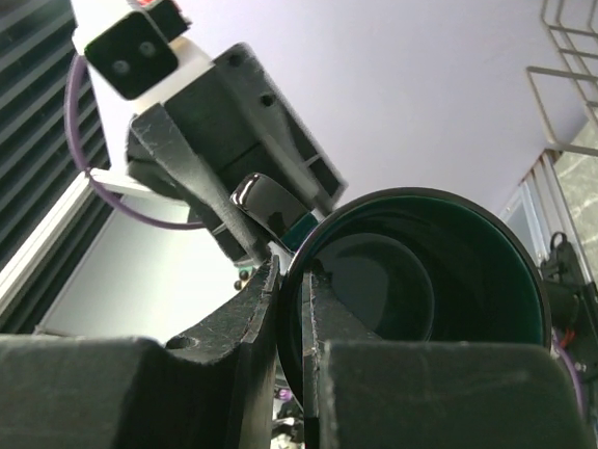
Measured in 3D, the distance from point (221, 347) to point (82, 305) is 11.7 feet.
Point (82, 305) sits 10.4 feet from the camera.
In terms of distance to the camera, between point (221, 347) and point (446, 14) the larger belongs to point (446, 14).
The estimated depth of point (562, 109) from the camera is 2.1 feet.
The distance from the camera to point (116, 294) is 10.5 feet.
Point (188, 289) has a depth from the camera of 10.5 feet.
From the viewpoint of this photo, point (47, 34) is 8.7 feet away.
